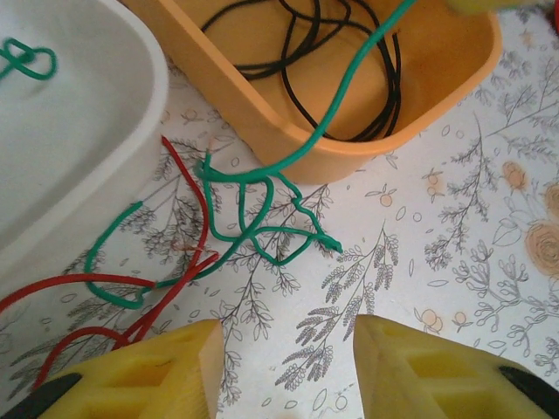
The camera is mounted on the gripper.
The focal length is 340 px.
> How much farther from the viewer is the spot at pixel x=503, y=84 than the spot at pixel x=431, y=371?
1. 9.3 cm
2. 19.8 cm
2.
> How much farther from the viewer is the spot at pixel x=430, y=76 than the spot at pixel x=239, y=353?
1. 6.2 cm
2. 1.3 cm
3. 0.6 cm
4. 2.8 cm
1.
> How much farther from the viewer is the spot at pixel x=370, y=19 than the spot at pixel x=199, y=365?
1. 25.5 cm
2. 17.9 cm
3. 36.2 cm
2.
> depth of the spot at pixel x=316, y=26
1. 23.7 cm
2. 242.0 cm
3. 111.5 cm
4. 51.4 cm
1.
> Not the pixel distance, the real one: how far is the spot at pixel x=431, y=371 from the spot at pixel x=316, y=26?
1. 23.2 cm
2. 37.6 cm
1.
